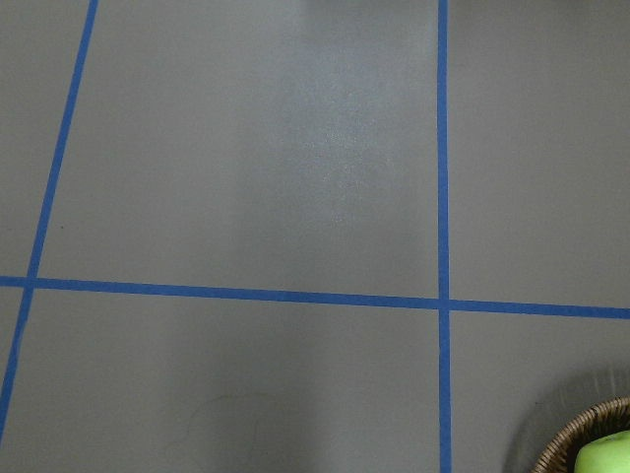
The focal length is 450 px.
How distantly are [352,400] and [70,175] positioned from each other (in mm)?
362

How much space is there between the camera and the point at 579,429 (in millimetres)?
367

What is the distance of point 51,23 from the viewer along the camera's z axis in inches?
20.34

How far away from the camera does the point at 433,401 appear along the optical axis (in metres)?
0.409

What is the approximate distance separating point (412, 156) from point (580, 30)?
24.3cm

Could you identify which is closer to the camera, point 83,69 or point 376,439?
point 376,439

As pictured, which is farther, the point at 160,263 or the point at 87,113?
the point at 87,113

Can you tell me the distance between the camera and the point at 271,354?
422 millimetres

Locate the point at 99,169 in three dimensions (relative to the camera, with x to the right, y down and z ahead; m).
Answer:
(-0.223, -0.067, 0.471)

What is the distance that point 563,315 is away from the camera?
42.5 centimetres

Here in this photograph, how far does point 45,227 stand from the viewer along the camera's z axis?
0.456m

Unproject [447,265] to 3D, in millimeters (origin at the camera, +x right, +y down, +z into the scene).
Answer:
(128, 30, 439)

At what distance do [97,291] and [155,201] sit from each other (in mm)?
103

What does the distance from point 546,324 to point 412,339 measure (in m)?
0.126

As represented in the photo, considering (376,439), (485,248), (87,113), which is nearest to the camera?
(376,439)

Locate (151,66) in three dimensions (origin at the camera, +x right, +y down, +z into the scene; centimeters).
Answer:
(-18.1, -18.5, 50.0)

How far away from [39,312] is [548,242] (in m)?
0.497

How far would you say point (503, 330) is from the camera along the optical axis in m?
0.423

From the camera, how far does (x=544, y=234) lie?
445 mm

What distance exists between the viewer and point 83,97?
0.492 meters

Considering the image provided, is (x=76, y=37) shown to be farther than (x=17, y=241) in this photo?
Yes

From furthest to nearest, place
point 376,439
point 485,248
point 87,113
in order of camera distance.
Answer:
point 87,113, point 485,248, point 376,439

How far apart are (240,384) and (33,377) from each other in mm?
193
